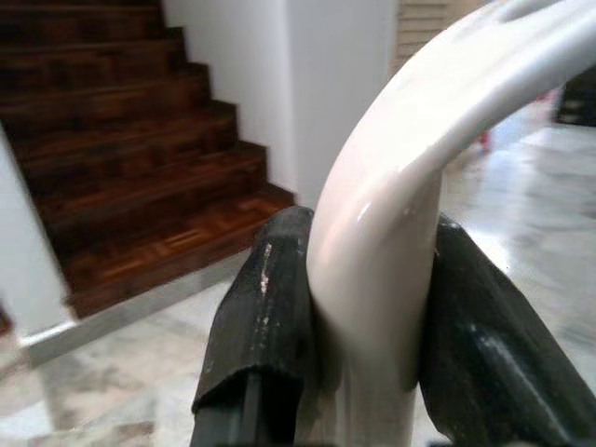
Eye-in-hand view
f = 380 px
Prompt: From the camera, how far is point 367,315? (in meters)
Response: 0.060 m

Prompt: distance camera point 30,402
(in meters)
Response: 1.005 m

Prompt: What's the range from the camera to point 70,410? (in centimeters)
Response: 98.0 cm

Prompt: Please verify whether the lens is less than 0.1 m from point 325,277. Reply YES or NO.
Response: YES

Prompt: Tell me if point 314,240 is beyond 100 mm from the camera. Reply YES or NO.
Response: NO

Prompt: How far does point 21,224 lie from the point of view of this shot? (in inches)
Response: 38.0 in

